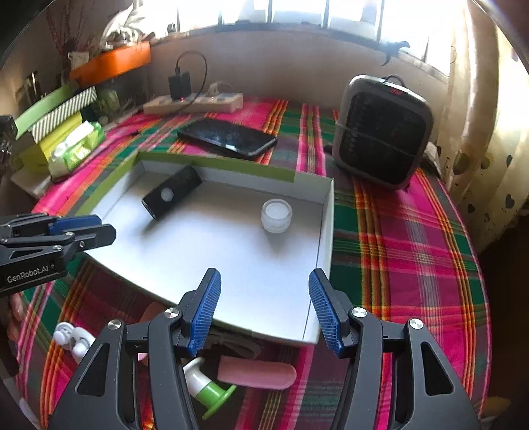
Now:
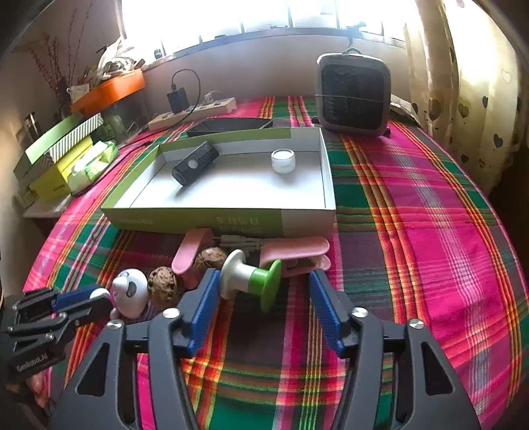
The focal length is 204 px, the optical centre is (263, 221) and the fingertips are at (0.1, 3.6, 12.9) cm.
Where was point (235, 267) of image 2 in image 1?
[192, 375]
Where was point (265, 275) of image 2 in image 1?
[217, 396]
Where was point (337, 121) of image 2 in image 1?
[354, 163]
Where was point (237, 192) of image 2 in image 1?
[212, 249]
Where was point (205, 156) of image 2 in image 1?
[184, 185]
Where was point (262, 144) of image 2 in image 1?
[257, 181]
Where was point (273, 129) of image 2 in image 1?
[274, 167]
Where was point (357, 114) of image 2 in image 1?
[381, 162]
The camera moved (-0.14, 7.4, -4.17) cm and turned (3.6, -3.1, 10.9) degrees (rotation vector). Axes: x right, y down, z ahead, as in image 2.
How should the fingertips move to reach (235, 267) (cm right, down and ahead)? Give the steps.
Match in image 1: (192, 375)
Lens distortion: too large to triangulate
Estimated depth ≈ 12.0 cm
Right of the camera = (x - centre x) × depth / focal length = (235 - 263) × 12.0 / 204 = -1.6 cm
Down from the camera = (y - centre y) × depth / focal length = (267 - 221) × 12.0 / 204 = 2.7 cm
Offset = (right, down, depth) - fingertips = (-1.6, 2.7, 12.0) - (0.1, 3.6, 12.9) = (-1.7, -0.9, -0.9) cm
Between the fingers? maybe
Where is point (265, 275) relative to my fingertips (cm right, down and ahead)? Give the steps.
Match in image 1: (217, 396)
Lens distortion: too large to triangulate
Estimated depth ≈ 11.4 cm
Right of the camera = (x - centre x) × depth / focal length = (265 - 263) × 11.4 / 204 = 0.1 cm
Down from the camera = (y - centre y) × depth / focal length = (275 - 221) × 11.4 / 204 = 3.0 cm
Offset = (right, down, depth) - fingertips = (0.1, 3.0, 11.4) - (0.1, 3.6, 12.9) = (0.0, -0.6, -1.5) cm
Between the fingers? yes
